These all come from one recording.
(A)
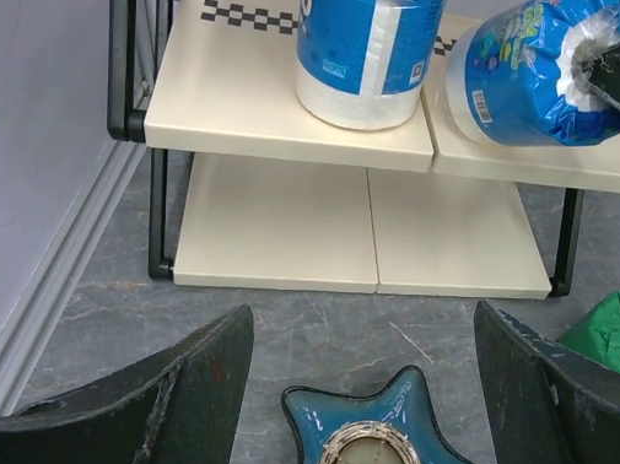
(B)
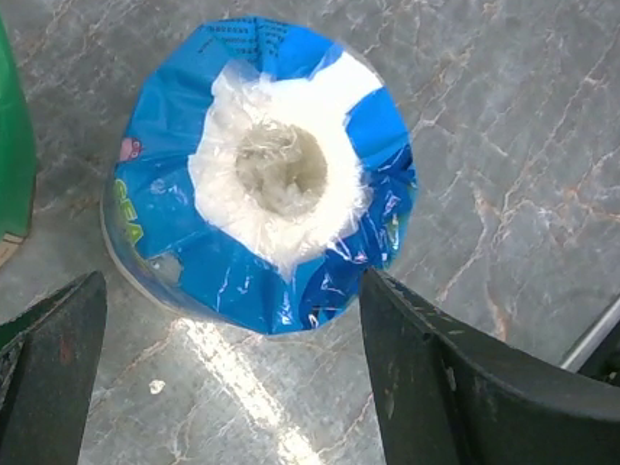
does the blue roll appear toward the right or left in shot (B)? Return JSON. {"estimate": "left"}
